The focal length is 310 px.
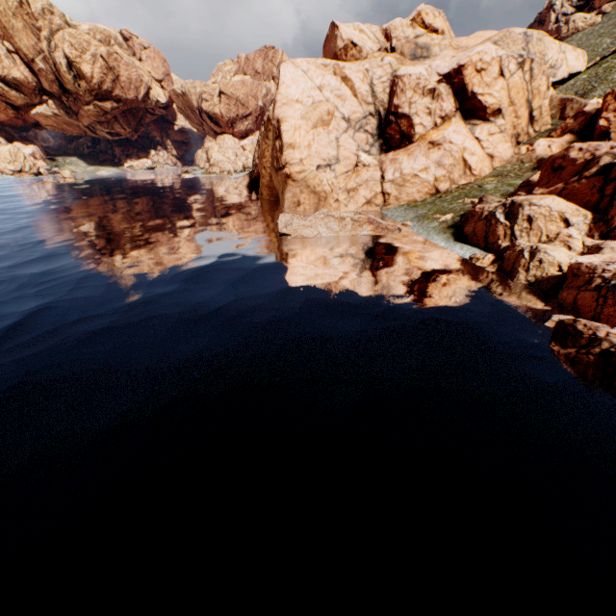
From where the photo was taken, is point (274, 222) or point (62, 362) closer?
point (62, 362)

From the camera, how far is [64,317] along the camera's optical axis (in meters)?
16.9

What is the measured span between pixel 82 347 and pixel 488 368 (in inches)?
711

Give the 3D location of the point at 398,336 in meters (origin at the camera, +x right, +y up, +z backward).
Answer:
(4.43, -1.38, -14.99)

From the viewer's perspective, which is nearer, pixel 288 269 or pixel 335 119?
pixel 288 269

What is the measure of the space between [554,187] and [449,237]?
837cm

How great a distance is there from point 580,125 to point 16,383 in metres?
64.4

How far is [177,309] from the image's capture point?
693 inches

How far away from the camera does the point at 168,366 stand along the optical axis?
42.8ft

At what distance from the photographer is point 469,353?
13711 millimetres

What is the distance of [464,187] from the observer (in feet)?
132

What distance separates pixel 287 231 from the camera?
30906mm

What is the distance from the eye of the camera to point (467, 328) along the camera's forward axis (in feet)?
51.0

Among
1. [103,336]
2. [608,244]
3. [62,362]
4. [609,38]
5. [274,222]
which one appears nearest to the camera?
[62,362]

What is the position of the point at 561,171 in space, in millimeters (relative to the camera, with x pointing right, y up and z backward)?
(21062, 11310, -25578)

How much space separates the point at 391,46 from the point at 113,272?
5828 cm

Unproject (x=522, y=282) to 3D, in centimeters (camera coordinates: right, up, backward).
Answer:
(1417, 169, -2038)

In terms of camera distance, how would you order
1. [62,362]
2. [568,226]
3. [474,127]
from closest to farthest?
[62,362] → [568,226] → [474,127]

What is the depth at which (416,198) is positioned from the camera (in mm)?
41031

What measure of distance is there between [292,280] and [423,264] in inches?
413

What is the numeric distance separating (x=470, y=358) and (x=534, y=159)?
141 ft

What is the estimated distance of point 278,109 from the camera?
44.5m
